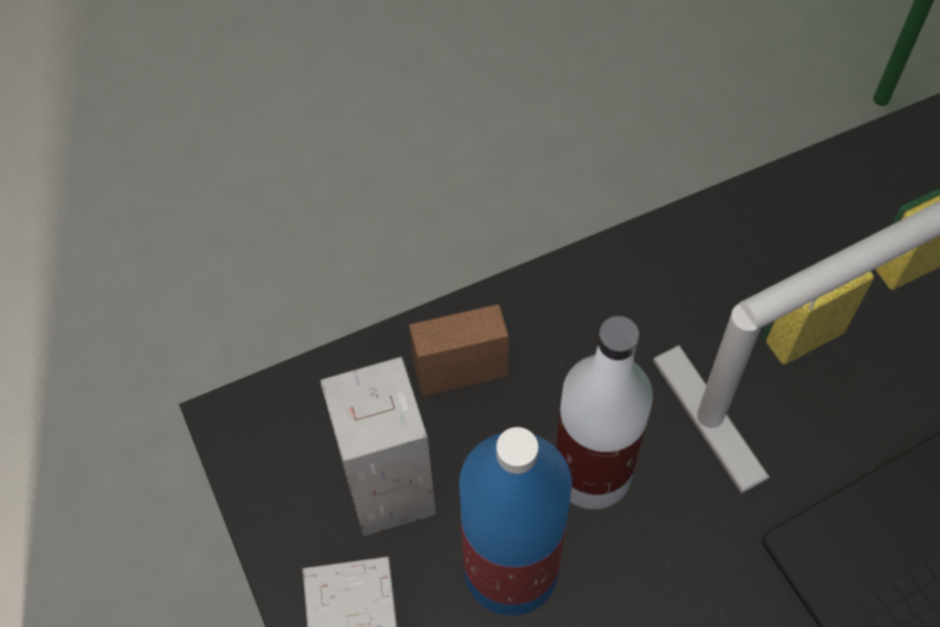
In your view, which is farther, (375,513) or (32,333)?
(32,333)

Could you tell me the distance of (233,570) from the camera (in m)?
1.930

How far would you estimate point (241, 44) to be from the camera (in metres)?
2.366

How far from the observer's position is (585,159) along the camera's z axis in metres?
2.246

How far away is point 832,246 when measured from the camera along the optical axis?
140.8 centimetres

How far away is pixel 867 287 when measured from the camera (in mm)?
1217

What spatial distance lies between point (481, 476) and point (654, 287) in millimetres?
441

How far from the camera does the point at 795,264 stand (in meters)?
1.399

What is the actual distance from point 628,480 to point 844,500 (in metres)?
0.209

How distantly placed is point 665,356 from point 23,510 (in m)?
1.094

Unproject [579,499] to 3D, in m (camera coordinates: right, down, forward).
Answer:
(0.103, 0.175, 1.264)

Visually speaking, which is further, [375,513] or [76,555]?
[76,555]

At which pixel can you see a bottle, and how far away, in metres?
(513,520), 1.017 metres

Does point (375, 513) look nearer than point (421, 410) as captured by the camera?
Yes

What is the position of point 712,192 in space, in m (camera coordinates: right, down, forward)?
(0.261, -0.130, 1.441)

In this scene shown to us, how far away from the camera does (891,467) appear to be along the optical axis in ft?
4.207

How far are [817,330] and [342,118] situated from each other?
122.6cm

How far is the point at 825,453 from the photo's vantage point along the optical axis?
1.303 metres
